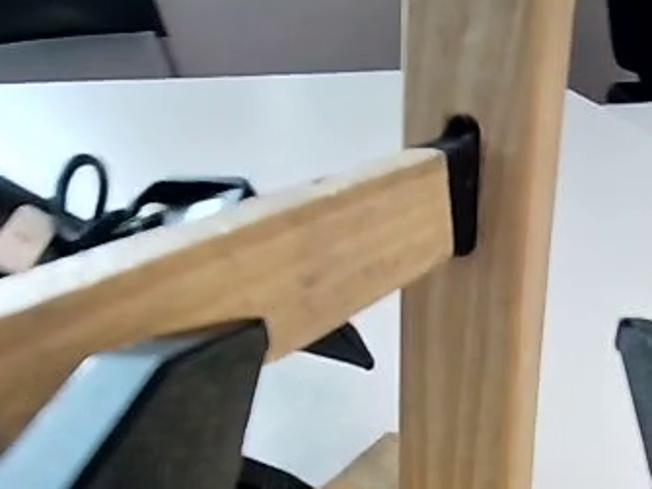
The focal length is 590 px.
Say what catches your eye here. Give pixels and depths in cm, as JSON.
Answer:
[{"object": "crossbar", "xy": [222, 260], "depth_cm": 10.1}]

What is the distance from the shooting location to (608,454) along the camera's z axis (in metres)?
0.21

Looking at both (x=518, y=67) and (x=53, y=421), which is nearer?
(x=53, y=421)

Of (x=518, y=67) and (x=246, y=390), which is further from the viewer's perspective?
(x=518, y=67)

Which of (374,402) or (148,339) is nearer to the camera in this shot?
(148,339)

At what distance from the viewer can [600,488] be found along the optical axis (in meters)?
0.20

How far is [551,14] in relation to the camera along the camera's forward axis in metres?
0.12

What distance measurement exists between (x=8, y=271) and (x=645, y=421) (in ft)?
0.62

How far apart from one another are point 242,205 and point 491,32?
66 mm

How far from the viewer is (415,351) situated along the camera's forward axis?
16.4cm

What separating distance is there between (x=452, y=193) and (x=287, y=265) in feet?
0.15

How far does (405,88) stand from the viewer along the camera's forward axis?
0.15 metres

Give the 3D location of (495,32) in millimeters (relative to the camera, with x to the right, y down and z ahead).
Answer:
(36, -45, 128)

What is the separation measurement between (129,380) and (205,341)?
1.4 cm

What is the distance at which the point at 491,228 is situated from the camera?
138 mm

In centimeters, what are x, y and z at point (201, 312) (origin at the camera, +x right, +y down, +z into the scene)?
(-2.0, 1.1, 10.0)

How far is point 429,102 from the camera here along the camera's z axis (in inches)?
5.69

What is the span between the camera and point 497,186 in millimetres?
135
